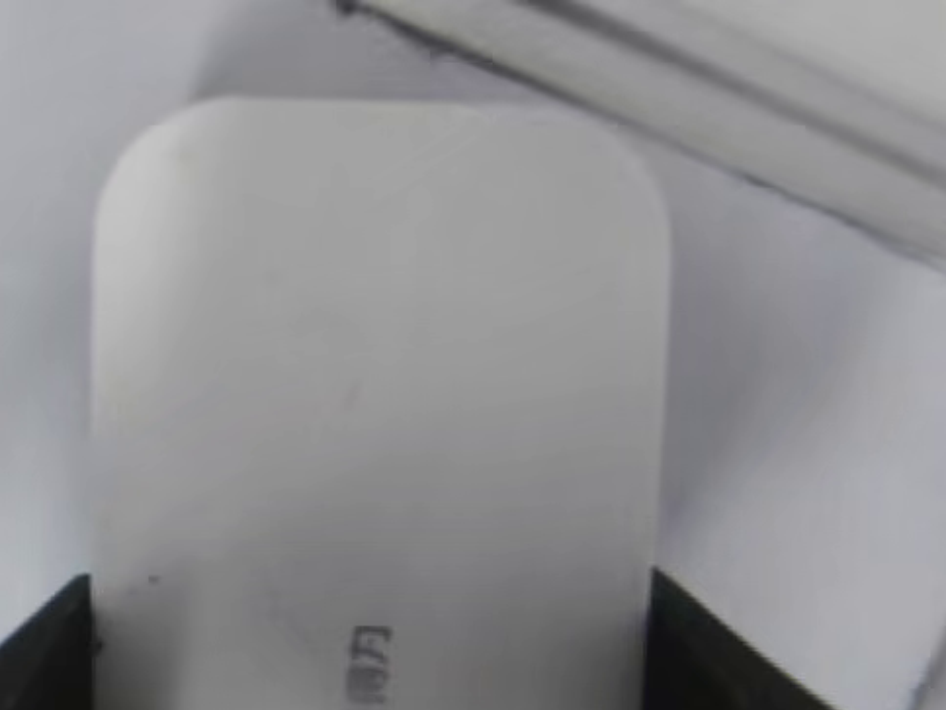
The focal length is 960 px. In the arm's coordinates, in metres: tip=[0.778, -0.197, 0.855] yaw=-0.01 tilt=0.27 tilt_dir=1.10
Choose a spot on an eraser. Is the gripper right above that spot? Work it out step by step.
Eraser: pixel (378, 491)
Going straight down, the gripper lands at: (362, 635)
Error right in the image: about 0.000 m
Error up in the image: about 0.022 m
Image right, in the arm's axes = (cos(yaw), sin(yaw)) = (cos(-0.01), sin(-0.01)) = (1.000, -0.010)
Image up, in the arm's axes = (-sin(yaw), cos(yaw)) = (0.010, 1.000)
Move = error right * image right + error up * image up = 0.000 * (1.000, -0.010) + 0.022 * (0.010, 1.000) = (0.000, 0.022) m
Target = tip + move = (0.778, -0.197) + (0.000, 0.022) = (0.778, -0.175) m
Length of the move = sqrt(0.000^2 + 0.022^2) = 0.022 m
Lined up (within 0.02 m)? 0.022 >= 0.02, so no
